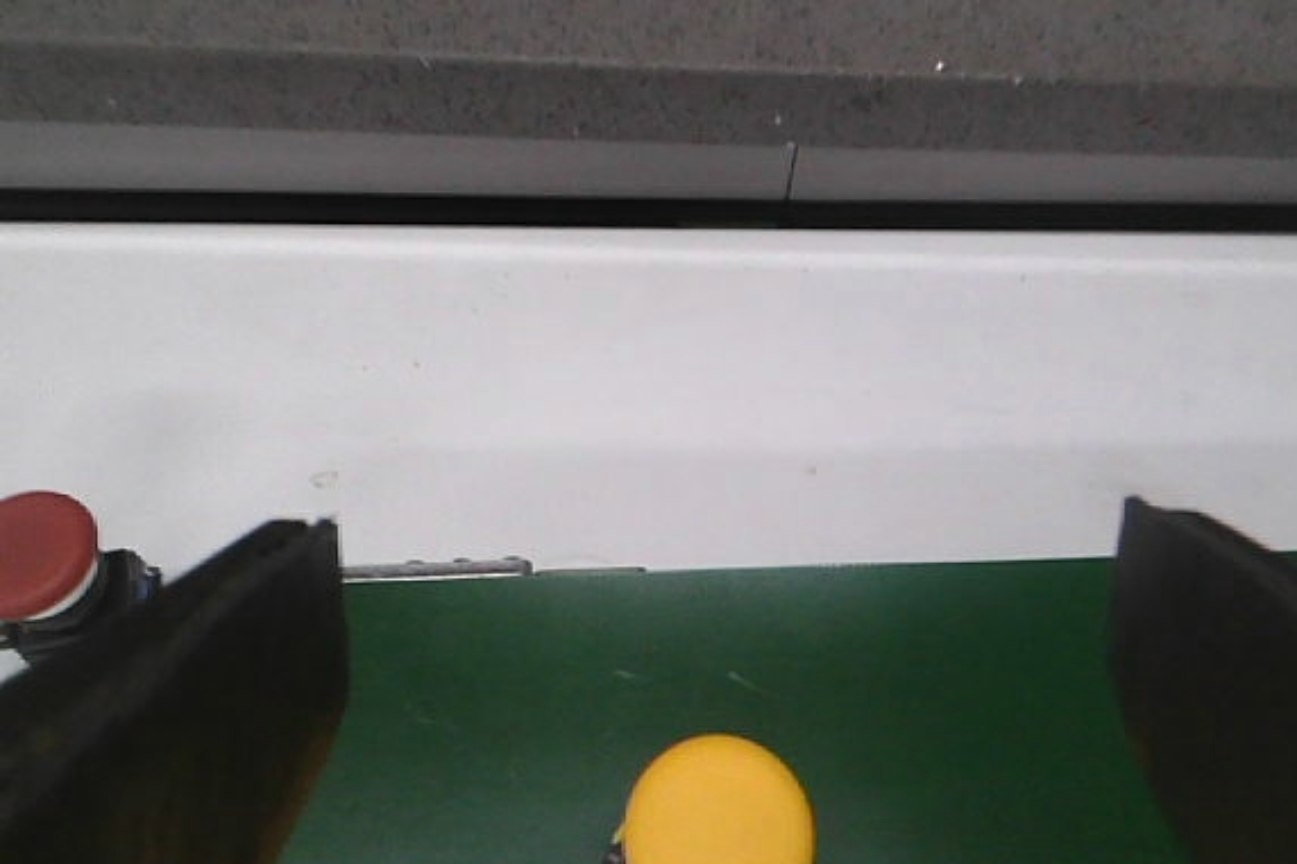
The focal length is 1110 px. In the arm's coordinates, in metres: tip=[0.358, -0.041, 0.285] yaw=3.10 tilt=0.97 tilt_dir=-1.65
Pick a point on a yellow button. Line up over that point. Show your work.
Yellow button: at (717, 835)
Spot straight below the gripper: (672, 839)
Offset right in the picture ≈ 0.007 m
Offset up in the picture ≈ 0.000 m
Picture right, in the arm's axes = (cos(yaw), sin(yaw)) = (cos(3.10), sin(3.10)) = (-0.999, 0.042)
Picture up, in the arm's axes = (-sin(yaw), cos(yaw)) = (-0.042, -0.999)
Move = offset right * picture right + offset up * picture up = 0.007 * (-0.999, 0.042) + 0.000 * (-0.042, -0.999) = (-0.007, 0.000) m
Target = tip + move = (0.358, -0.041) + (-0.007, 0.000) = (0.351, -0.041) m
Length of the move = sqrt((-0.007)^2 + 0.000^2) = 0.007 m
Lined up already (within 0.02 m)? 0.007 < 0.02, so yes
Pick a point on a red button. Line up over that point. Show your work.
Red button: at (48, 529)
Spot straight below the gripper: (672, 839)
Offset right in the picture ≈ -0.172 m
Offset up in the picture ≈ 0.094 m
Picture right, in the arm's axes = (cos(yaw), sin(yaw)) = (cos(3.10), sin(3.10)) = (-0.999, 0.042)
Picture up, in the arm's axes = (-sin(yaw), cos(yaw)) = (-0.042, -0.999)
Move = offset right * picture right + offset up * picture up = -0.172 * (-0.999, 0.042) + 0.094 * (-0.042, -0.999) = (0.168, -0.101) m
Target = tip + move = (0.358, -0.041) + (0.168, -0.101) = (0.526, -0.142) m
Length of the move = sqrt(0.168^2 + (-0.101)^2) = 0.196 m
Lined up already (within 0.02 m)? 0.196 >= 0.02, so no
